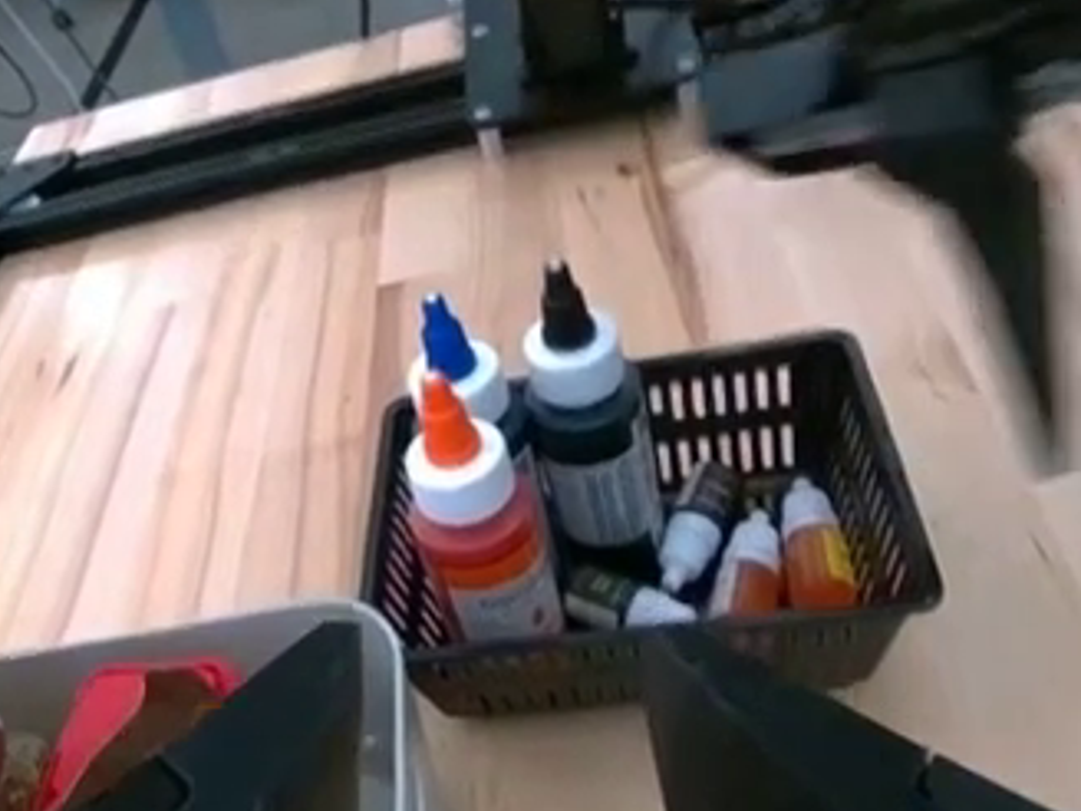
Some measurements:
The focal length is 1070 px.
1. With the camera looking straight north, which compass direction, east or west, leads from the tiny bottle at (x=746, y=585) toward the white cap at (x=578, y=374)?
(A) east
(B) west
B
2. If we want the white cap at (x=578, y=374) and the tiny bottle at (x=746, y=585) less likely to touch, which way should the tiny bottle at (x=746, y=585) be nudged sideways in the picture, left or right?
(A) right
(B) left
A
